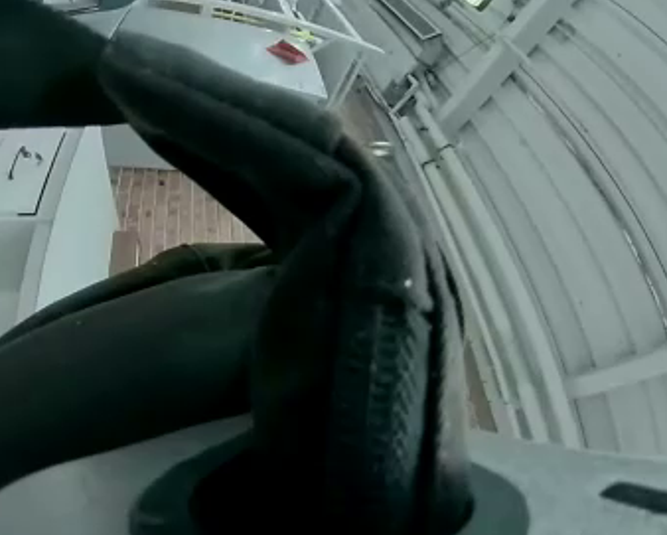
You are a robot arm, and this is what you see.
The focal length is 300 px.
- What depth does the camera see the black strap at (x=354, y=350) at?
- The camera is 0.2 ft from the black strap at (x=354, y=350).
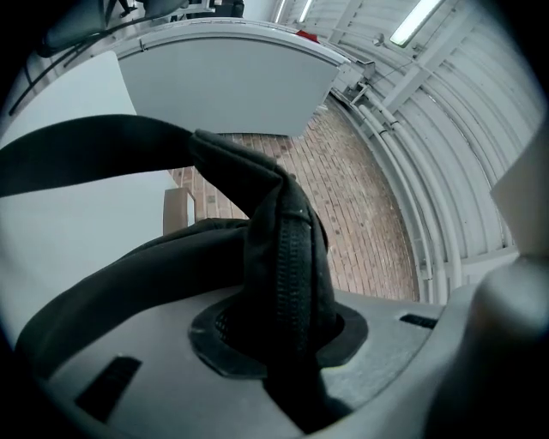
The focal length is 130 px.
- What depth does the camera see the spot at (x=301, y=149) at?
- The camera is 2.8 ft from the spot at (x=301, y=149).
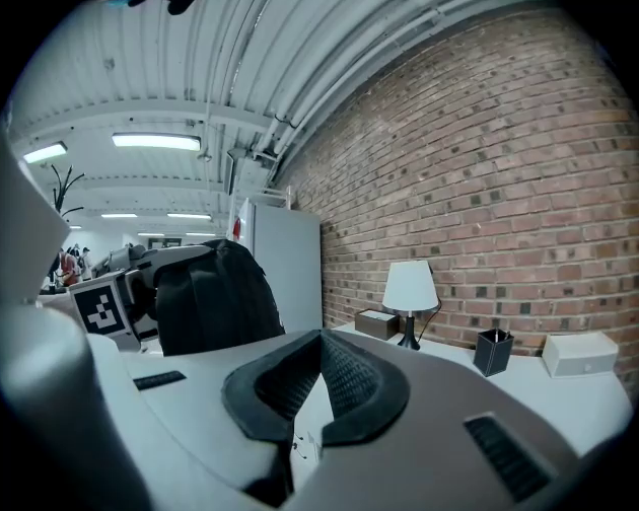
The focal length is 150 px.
- What depth does the camera see the spot at (x=276, y=166) at?
- The camera is 6.5 ft from the spot at (x=276, y=166).
